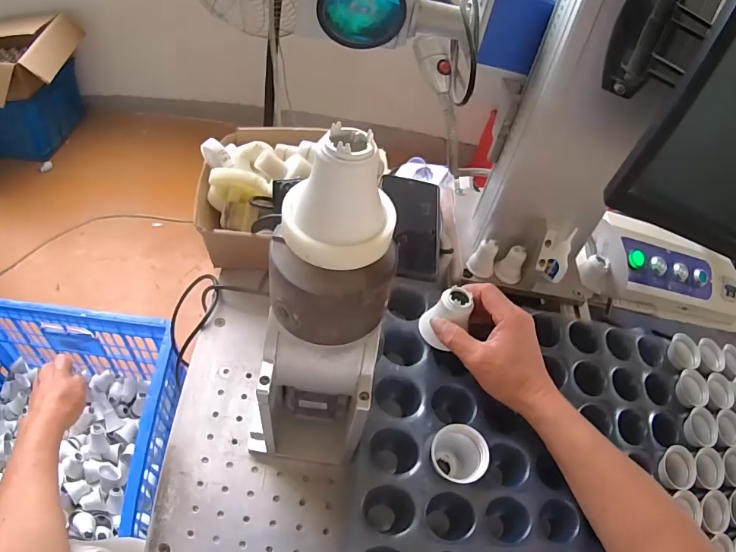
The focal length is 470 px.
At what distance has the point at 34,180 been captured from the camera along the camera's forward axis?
1747 mm

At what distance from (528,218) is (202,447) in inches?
16.94

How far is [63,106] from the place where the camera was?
5.925 ft

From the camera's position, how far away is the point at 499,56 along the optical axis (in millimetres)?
467

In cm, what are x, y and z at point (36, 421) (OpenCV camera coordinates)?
(-30.5, 12.6, 33.2)

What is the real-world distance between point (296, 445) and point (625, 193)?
370 mm

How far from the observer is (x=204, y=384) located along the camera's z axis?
0.448m

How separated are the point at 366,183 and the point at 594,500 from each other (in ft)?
1.079

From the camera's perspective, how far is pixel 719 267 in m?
0.644

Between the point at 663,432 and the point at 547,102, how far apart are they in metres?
0.384

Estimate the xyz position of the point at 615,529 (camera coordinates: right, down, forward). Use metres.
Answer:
(0.212, 0.214, 0.314)

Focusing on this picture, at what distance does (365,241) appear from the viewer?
0.807ft

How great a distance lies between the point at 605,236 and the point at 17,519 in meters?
0.736

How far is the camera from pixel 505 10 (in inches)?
16.46

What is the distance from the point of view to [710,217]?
1.083 ft

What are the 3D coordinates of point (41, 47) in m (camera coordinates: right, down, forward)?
(-1.389, -1.002, 1.450)

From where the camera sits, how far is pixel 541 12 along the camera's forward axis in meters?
0.390

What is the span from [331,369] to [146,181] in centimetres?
183.1
